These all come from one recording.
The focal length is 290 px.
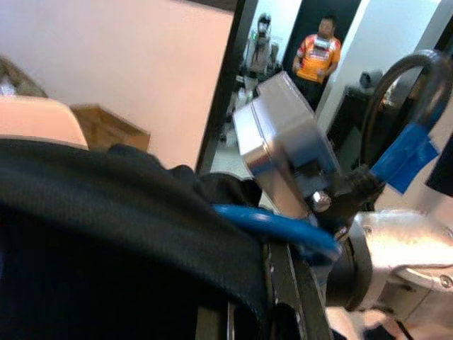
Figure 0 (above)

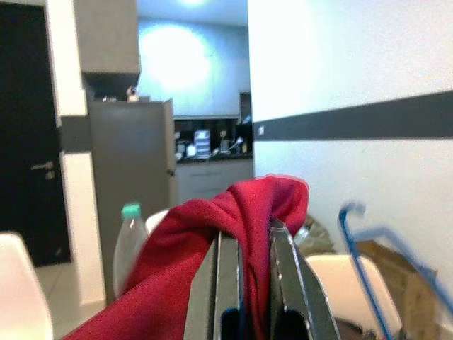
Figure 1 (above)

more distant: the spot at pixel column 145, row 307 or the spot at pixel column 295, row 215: the spot at pixel column 295, row 215
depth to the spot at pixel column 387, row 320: 0.799 meters
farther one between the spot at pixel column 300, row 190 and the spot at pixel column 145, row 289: the spot at pixel column 300, row 190
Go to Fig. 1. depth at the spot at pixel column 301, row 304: 0.068 meters
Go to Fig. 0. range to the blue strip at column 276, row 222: 0.079 meters
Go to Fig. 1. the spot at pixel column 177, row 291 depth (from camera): 0.093 meters
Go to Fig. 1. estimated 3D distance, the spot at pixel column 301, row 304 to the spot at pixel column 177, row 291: 0.043 meters
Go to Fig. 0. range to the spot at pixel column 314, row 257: 0.084 meters
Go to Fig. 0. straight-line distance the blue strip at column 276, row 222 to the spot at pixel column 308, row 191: 0.023 meters
